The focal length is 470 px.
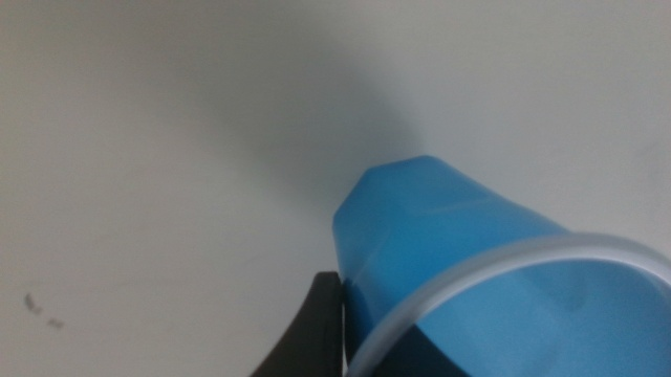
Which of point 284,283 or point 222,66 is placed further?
point 284,283

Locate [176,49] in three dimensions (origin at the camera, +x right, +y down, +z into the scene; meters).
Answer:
(-0.047, -0.041, 0.140)

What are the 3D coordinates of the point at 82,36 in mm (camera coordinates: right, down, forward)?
(-72, -44, 137)

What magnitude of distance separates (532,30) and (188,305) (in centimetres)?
14.5

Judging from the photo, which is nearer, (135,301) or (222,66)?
(222,66)

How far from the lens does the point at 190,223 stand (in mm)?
157

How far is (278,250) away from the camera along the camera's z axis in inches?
6.40

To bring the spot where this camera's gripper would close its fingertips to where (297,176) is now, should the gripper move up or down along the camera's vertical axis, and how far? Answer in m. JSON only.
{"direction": "up", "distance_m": 0.035}

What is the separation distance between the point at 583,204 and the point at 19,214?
7.44 inches

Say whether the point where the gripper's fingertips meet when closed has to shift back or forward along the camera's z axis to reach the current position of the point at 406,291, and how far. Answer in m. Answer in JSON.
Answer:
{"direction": "forward", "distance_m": 0.022}

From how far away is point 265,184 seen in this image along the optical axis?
0.509 ft

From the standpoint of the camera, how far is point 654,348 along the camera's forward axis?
7.13 inches

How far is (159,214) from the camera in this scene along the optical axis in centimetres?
15.5

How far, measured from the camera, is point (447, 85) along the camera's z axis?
0.151 m

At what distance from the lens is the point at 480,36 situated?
0.147m

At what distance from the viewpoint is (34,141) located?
0.145 metres

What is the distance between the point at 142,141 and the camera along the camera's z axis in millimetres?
147

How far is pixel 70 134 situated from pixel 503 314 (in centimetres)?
14.8

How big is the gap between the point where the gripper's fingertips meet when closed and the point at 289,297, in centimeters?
5.3

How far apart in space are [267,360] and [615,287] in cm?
15.2

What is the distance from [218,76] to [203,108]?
0.42 inches

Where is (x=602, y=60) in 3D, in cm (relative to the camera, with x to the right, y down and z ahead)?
(8.6, -4.1, 15.3)

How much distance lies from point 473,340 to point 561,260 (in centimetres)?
4.7

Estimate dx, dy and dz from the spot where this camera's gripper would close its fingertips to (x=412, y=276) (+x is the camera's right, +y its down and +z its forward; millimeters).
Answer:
(19, -4, 25)
